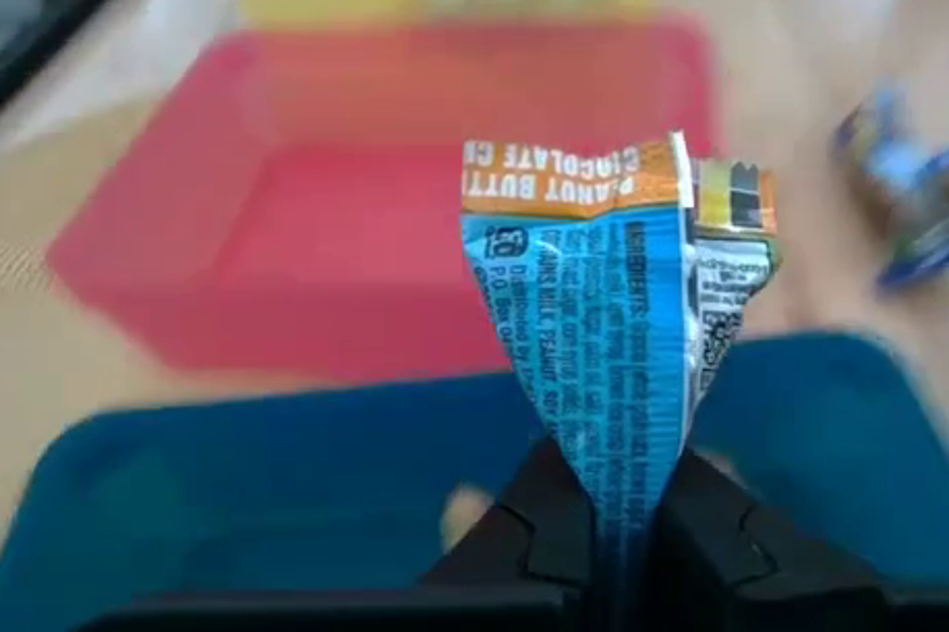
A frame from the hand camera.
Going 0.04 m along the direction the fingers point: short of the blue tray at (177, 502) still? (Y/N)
Y
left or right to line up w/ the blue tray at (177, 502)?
left
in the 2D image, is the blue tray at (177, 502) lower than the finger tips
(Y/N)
Y
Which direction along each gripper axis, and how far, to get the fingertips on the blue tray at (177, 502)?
left 0.131 m, down 0.079 m and forward 0.094 m
